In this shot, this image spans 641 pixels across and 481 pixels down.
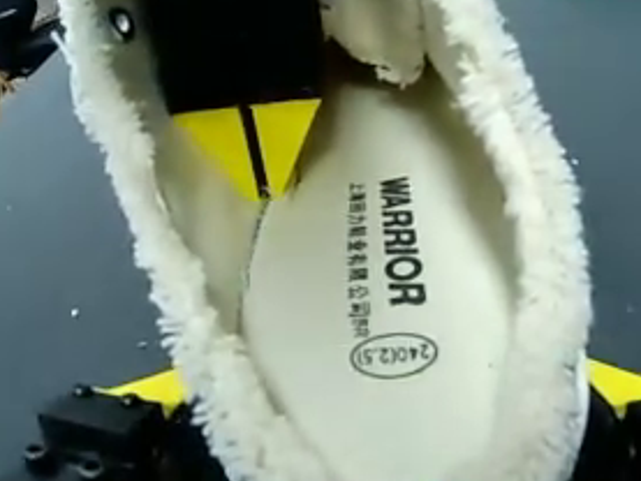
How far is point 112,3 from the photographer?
109mm

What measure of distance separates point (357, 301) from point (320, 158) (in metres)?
0.057

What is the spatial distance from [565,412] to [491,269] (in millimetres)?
41

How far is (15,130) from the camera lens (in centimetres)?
28.5

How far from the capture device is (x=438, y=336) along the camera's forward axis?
0.093 meters

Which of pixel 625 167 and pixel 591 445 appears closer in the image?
pixel 591 445

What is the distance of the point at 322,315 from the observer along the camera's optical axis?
0.104 metres

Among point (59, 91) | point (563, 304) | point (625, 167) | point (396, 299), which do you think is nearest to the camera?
point (563, 304)

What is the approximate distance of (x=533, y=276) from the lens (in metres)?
0.073

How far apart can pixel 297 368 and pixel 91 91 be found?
0.076 metres

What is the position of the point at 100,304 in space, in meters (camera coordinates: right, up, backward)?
(-0.075, -0.023, -0.153)

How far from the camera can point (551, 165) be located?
77 mm

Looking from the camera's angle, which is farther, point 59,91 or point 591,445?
point 59,91

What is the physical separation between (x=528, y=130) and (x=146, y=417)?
83 millimetres

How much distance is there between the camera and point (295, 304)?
10.8cm

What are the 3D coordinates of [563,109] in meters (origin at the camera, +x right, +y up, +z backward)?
(0.110, 0.058, -0.195)

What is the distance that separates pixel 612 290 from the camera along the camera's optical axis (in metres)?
0.121

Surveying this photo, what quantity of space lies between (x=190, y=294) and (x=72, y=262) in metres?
0.112

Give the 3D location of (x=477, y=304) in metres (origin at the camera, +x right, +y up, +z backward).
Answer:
(0.031, -0.013, -0.095)

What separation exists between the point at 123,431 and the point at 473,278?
0.074 m

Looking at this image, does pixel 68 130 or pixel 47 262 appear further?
pixel 68 130

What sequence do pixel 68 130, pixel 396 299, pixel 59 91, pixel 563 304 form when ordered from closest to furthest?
pixel 563 304, pixel 396 299, pixel 68 130, pixel 59 91

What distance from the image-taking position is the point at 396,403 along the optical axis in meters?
0.083
